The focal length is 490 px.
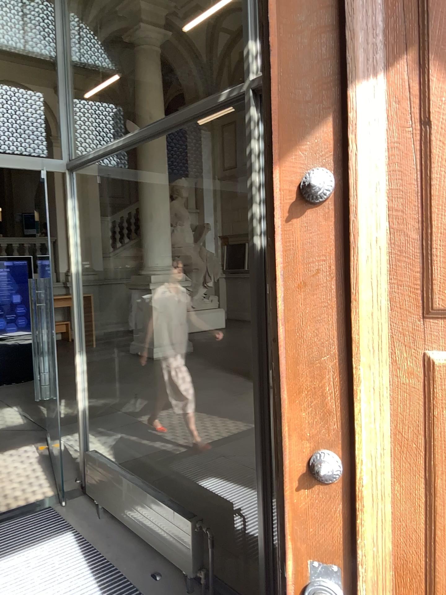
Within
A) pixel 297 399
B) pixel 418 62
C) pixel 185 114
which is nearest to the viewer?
pixel 418 62

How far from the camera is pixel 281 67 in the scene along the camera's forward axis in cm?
90

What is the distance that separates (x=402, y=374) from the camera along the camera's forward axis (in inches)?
34.3

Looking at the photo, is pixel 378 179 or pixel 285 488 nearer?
pixel 378 179

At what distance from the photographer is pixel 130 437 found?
457 centimetres

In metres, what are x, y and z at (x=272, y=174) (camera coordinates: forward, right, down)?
(0.96, 0.10, -0.23)

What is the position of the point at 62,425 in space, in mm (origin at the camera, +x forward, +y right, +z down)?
(4961, -1598, 1347)

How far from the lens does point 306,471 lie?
95cm

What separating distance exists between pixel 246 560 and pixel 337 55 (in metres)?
2.59

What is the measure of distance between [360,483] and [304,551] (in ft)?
0.65

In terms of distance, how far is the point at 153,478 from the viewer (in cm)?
297

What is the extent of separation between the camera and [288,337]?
0.94 metres

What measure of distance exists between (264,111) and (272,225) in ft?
0.76

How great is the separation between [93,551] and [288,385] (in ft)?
8.00

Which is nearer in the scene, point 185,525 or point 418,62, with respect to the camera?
point 418,62

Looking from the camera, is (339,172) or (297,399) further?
(297,399)

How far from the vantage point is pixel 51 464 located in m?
4.04

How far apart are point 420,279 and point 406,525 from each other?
1.45 ft

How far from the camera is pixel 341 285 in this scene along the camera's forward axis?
897 mm

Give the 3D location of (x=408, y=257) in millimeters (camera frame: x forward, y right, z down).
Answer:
(848, 320, -57)

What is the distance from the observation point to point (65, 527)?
3.09 m

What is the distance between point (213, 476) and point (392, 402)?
10.4 ft

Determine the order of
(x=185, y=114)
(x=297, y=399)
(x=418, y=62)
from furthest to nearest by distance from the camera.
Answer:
(x=185, y=114) → (x=297, y=399) → (x=418, y=62)
